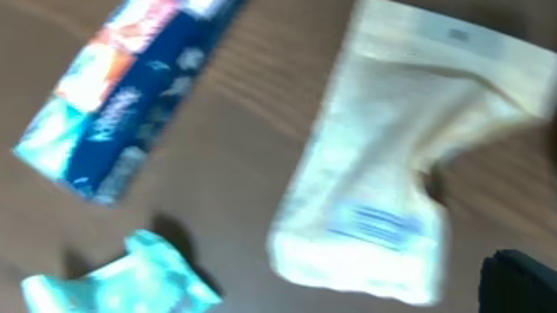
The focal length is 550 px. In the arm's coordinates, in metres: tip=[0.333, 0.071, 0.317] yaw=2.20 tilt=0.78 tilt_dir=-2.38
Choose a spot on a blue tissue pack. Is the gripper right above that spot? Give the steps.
Blue tissue pack: pixel (124, 84)
Going straight down, the gripper lands at: (271, 266)
Gap right in the picture ≈ -0.104 m
Gap up in the picture ≈ 0.126 m
Picture right, in the arm's axes = (cos(yaw), sin(yaw)) = (cos(2.20), sin(2.20)) = (-0.589, 0.808)
Picture up, in the arm's axes = (-sin(yaw), cos(yaw)) = (-0.808, -0.589)
Move = gap right × picture right + gap up × picture up = -0.104 × (-0.589, 0.808) + 0.126 × (-0.808, -0.589) = (-0.041, -0.158) m
Goal = tip + move = (0.333, 0.071) + (-0.041, -0.158) = (0.292, -0.087) m
Distance to move = √((-0.041)² + (-0.158)²) = 0.163 m
Lined up (within 0.02 m)? 0.163 ≥ 0.02, so no
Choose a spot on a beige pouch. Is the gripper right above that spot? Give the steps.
Beige pouch: pixel (440, 82)
Going straight down, the gripper lands at: (271, 266)
Gap right in the picture ≈ 0.125 m
Gap up in the picture ≈ 0.127 m
Picture right, in the arm's axes = (cos(yaw), sin(yaw)) = (cos(2.20), sin(2.20)) = (-0.589, 0.808)
Picture up, in the arm's axes = (-sin(yaw), cos(yaw)) = (-0.808, -0.589)
Move = gap right × picture right + gap up × picture up = 0.125 × (-0.589, 0.808) + 0.127 × (-0.808, -0.589) = (-0.176, 0.026) m
Goal = tip + move = (0.333, 0.071) + (-0.176, 0.026) = (0.157, 0.097) m
Distance to move = √((-0.176)² + 0.026²) = 0.178 m
Lined up (within 0.02 m)? 0.178 ≥ 0.02, so no
